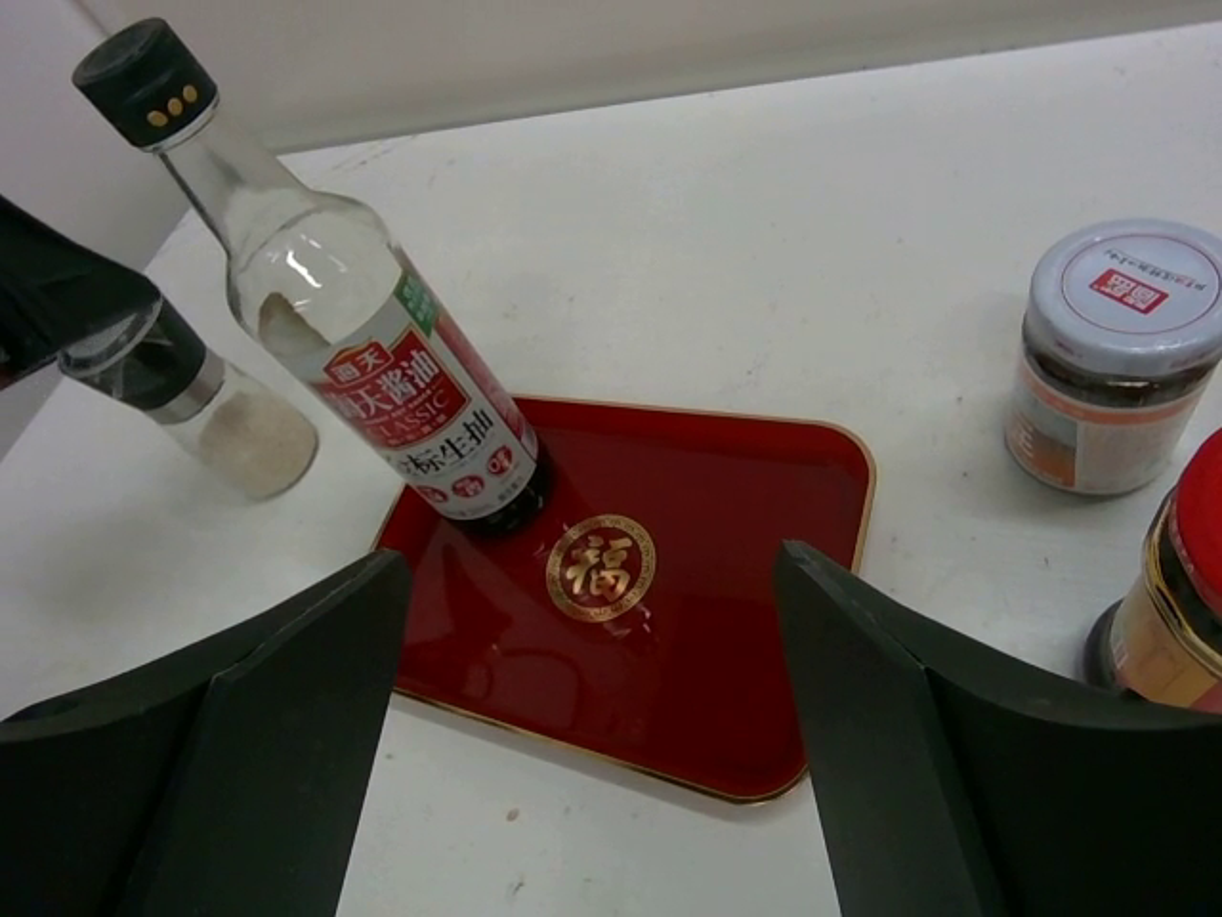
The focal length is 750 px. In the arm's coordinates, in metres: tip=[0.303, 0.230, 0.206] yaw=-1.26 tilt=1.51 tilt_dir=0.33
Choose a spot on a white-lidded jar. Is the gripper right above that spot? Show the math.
White-lidded jar: at (1121, 325)
Where the gripper would land: (759, 776)
Offset right in the image ≈ 0.148 m
Offset up in the image ≈ 0.102 m
Image right, in the arm's axes = (cos(yaw), sin(yaw)) = (cos(-1.26), sin(-1.26)) = (0.306, -0.952)
Image up, in the arm's axes = (-sin(yaw), cos(yaw)) = (0.952, 0.306)
Move = offset right * image right + offset up * image up = 0.148 * (0.306, -0.952) + 0.102 * (0.952, 0.306) = (0.142, -0.110) m
Goal = tip + move = (0.303, 0.230) + (0.142, -0.110) = (0.445, 0.120) m
Length of the move = sqrt(0.142^2 + (-0.110)^2) = 0.180 m
Lined up (within 0.02 m)? 0.180 >= 0.02, so no
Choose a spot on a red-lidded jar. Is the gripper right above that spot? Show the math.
Red-lidded jar: at (1156, 644)
Where the gripper would land: (759, 776)
Offset right in the image ≈ 0.122 m
Offset up in the image ≈ 0.003 m
Image right, in the arm's axes = (cos(yaw), sin(yaw)) = (cos(-1.26), sin(-1.26)) = (0.306, -0.952)
Image up, in the arm's axes = (-sin(yaw), cos(yaw)) = (0.952, 0.306)
Move = offset right * image right + offset up * image up = 0.122 * (0.306, -0.952) + 0.003 * (0.952, 0.306) = (0.040, -0.115) m
Goal = tip + move = (0.303, 0.230) + (0.040, -0.115) = (0.343, 0.115) m
Length of the move = sqrt(0.040^2 + (-0.115)^2) = 0.122 m
Lined up (within 0.02 m)? 0.122 >= 0.02, so no
